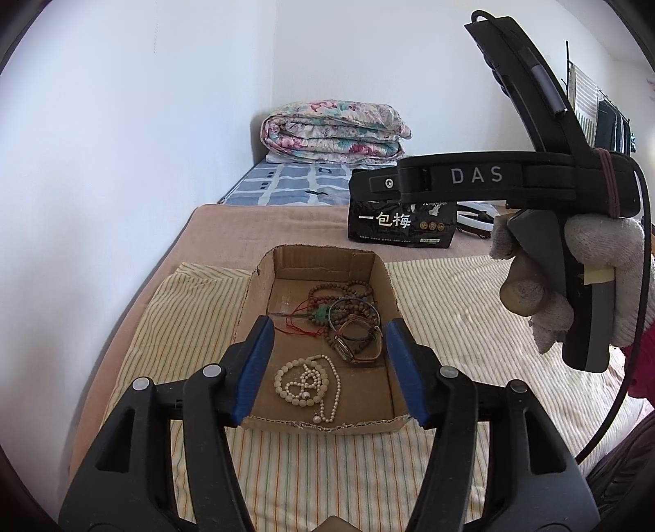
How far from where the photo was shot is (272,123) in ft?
3.423

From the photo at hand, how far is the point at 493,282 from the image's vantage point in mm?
416

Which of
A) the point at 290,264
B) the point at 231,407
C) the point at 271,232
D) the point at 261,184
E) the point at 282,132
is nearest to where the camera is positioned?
the point at 231,407

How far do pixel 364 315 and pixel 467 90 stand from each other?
6.251 feet

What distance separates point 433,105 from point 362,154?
82.8 centimetres

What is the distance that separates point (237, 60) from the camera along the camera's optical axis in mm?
705

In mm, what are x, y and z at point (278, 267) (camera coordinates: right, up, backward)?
(-77, -15, -395)

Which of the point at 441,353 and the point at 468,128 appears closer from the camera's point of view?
the point at 441,353

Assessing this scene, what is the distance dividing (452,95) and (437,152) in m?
0.464

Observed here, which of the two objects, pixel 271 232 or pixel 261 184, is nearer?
pixel 271 232

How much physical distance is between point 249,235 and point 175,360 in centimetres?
32.8

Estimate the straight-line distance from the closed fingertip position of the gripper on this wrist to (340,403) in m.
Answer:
0.159

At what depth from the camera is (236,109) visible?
0.822 m

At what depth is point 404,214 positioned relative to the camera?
1.655 feet

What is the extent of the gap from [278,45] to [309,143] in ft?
2.780

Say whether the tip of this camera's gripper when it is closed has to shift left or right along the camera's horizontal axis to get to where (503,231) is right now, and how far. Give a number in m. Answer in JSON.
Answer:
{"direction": "right", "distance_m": 0.107}

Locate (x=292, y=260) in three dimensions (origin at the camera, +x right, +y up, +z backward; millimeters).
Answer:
(-55, -4, -390)

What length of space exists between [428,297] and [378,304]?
0.102 meters

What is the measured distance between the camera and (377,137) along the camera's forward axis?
113.0cm

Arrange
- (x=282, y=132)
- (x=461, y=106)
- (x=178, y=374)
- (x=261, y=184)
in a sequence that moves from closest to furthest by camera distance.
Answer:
(x=178, y=374) → (x=261, y=184) → (x=282, y=132) → (x=461, y=106)

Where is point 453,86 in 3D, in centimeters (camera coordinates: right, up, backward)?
(89.7, 122.7, -132.5)

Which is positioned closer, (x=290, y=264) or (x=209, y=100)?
(x=290, y=264)

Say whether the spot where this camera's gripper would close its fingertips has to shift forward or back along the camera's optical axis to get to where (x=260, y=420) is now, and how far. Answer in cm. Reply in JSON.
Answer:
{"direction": "forward", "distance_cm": 3.5}

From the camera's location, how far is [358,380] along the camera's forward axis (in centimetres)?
26.0

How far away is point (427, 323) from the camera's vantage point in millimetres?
336

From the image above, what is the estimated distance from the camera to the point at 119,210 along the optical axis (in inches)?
12.11

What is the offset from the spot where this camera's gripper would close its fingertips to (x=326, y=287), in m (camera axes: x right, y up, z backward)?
(-0.001, -0.009, -0.254)
